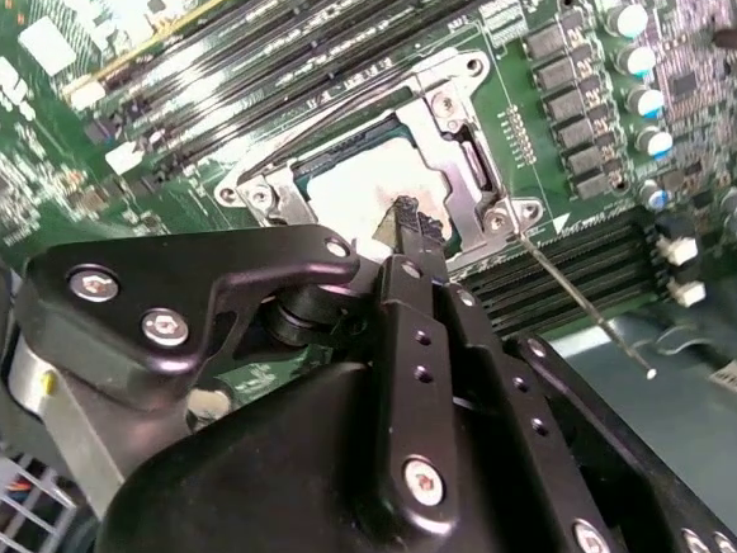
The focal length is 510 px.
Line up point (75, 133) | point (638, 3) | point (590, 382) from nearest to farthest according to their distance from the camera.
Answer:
point (638, 3), point (75, 133), point (590, 382)

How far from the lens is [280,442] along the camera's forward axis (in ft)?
0.219

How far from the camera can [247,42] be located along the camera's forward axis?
0.150 meters

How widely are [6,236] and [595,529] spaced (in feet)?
0.704

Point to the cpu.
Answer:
[357, 184]

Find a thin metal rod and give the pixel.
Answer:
(572, 289)

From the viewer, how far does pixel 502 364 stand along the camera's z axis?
97mm

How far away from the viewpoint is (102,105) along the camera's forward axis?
14.9 cm

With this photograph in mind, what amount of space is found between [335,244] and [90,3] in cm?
11.1

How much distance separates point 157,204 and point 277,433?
0.460 ft

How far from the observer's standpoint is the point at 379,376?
0.080 meters

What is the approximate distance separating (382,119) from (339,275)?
0.240 feet

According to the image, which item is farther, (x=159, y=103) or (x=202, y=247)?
(x=159, y=103)

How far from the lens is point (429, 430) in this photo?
0.070 m

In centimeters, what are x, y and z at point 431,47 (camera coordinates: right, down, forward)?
(1.9, -7.0, 15.3)

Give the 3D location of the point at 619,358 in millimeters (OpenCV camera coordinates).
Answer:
(100, 33, 200)

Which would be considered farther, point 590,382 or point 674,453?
point 590,382

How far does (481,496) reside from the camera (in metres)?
0.074

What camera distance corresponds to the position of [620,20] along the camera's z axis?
142 mm
